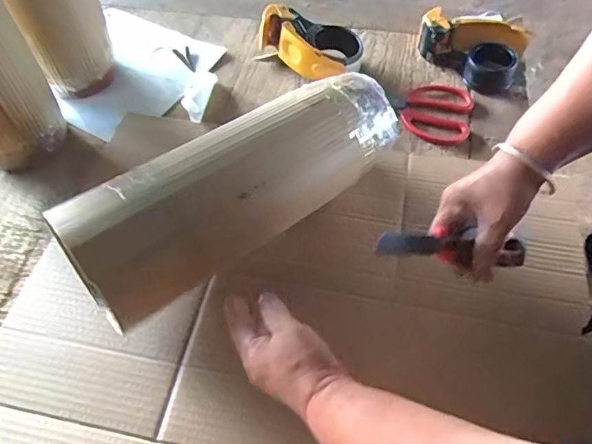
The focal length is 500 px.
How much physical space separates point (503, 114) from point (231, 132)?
44.0 centimetres

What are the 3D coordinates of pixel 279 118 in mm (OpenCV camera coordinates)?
(-18, -113, 543)

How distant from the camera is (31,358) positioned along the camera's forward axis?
528 mm

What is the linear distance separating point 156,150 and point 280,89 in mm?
223

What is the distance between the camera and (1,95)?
0.590 metres

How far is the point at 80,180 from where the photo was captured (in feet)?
2.282

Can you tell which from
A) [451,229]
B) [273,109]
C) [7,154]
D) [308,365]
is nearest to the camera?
[308,365]

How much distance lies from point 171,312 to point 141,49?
0.477m

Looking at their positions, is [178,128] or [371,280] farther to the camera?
[178,128]

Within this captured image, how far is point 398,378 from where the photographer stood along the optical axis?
1.969 ft

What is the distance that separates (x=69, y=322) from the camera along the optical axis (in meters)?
0.553

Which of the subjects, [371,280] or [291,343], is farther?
[371,280]

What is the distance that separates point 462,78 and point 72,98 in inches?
23.90

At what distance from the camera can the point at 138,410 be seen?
0.498m

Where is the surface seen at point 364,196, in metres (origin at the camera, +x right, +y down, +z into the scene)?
(0.088, -0.032, 0.639)

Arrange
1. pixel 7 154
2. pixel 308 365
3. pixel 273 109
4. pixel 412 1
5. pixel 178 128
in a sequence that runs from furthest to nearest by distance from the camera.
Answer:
1. pixel 412 1
2. pixel 178 128
3. pixel 7 154
4. pixel 273 109
5. pixel 308 365

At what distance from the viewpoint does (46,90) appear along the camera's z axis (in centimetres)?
66.4

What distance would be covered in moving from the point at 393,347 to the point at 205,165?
0.312 m

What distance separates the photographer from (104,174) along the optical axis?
2.316ft

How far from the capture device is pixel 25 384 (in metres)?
0.513

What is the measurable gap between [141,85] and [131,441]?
537 millimetres

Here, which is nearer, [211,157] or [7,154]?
[211,157]

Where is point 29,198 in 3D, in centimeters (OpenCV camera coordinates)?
(-35.5, -3.1, 66.1)
